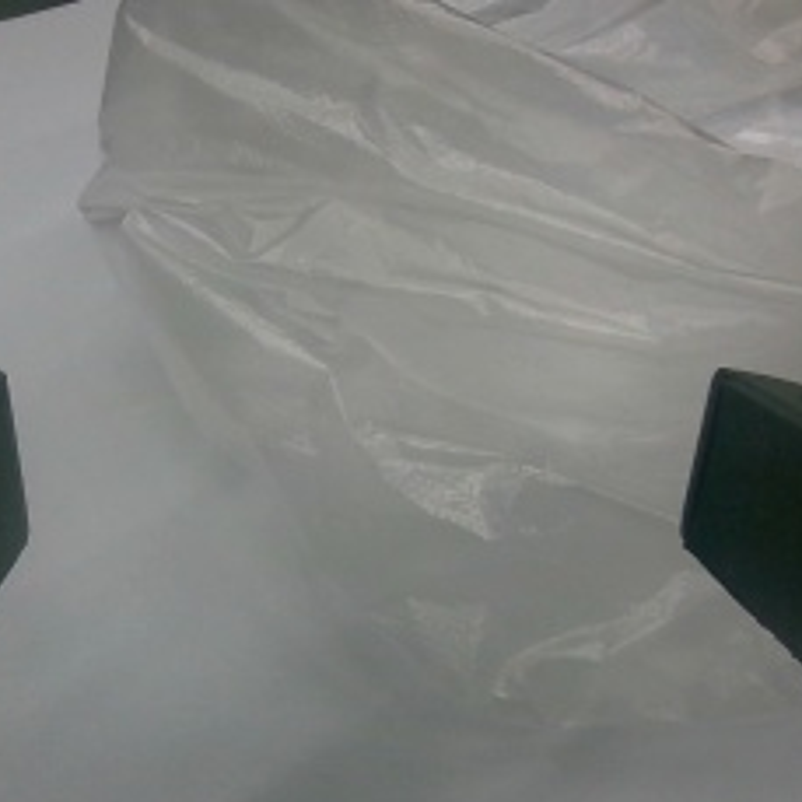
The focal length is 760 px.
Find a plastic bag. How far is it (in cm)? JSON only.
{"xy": [453, 257], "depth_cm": 13.8}
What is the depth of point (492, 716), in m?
0.139
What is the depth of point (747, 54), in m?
0.284
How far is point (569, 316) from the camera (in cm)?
13.5
